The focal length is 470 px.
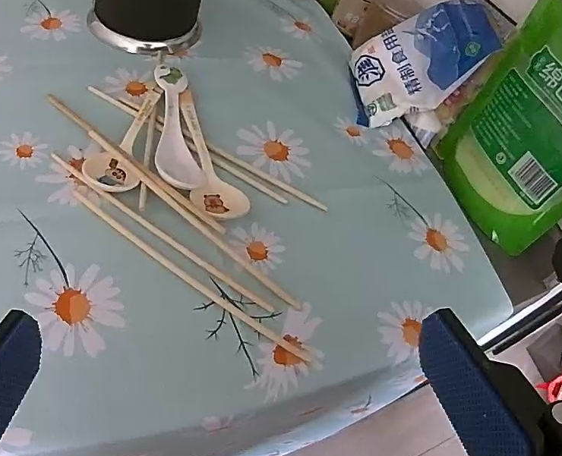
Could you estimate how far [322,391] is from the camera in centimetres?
28.3

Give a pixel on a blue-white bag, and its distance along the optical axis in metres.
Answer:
(423, 58), 0.441 metres

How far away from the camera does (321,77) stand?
0.474 m

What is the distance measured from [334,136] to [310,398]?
0.239 m

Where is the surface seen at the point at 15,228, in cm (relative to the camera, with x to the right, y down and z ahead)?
(-17.1, 0.3, 26.9)

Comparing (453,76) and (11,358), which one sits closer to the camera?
(11,358)

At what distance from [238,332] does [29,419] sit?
0.444 feet

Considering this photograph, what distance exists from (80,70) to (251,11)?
23.6cm

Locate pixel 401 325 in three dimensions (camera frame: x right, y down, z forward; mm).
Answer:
(87, 71, 327)

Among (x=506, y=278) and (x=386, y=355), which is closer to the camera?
(x=386, y=355)

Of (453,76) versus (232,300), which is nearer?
(232,300)

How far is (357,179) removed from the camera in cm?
40.1

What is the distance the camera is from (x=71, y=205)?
0.294 metres

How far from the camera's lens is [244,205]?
332 millimetres

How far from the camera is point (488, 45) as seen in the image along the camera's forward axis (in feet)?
1.230

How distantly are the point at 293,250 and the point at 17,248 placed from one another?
18.8 centimetres

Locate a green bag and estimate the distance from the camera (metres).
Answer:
(560, 125), 0.343 metres

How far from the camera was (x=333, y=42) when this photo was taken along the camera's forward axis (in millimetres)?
525

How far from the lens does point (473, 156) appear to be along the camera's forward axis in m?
0.413
